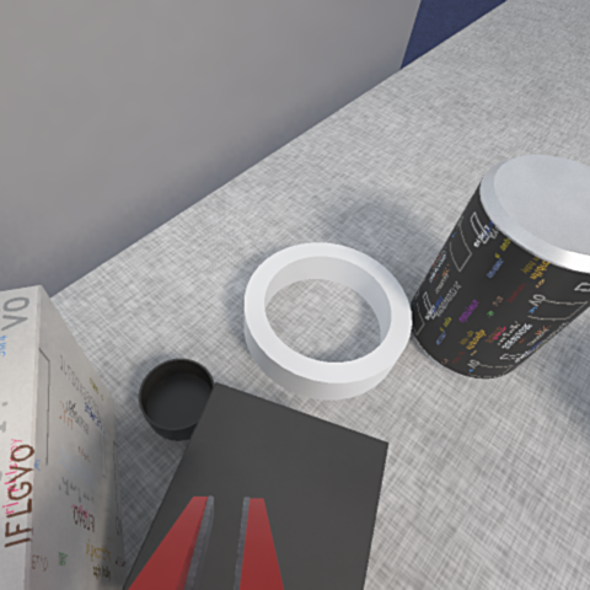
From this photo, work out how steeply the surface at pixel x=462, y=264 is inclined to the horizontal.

90 degrees

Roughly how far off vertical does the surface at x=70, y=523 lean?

0 degrees

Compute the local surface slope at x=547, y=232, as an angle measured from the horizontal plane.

0 degrees

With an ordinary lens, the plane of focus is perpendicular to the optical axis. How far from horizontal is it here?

36 degrees

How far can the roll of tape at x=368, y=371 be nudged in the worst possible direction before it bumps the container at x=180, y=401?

1.2 in

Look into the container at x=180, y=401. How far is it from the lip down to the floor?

0.6 in

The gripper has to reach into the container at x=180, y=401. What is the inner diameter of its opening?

1.4 in

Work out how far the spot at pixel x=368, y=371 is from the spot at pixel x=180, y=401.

4.1 in

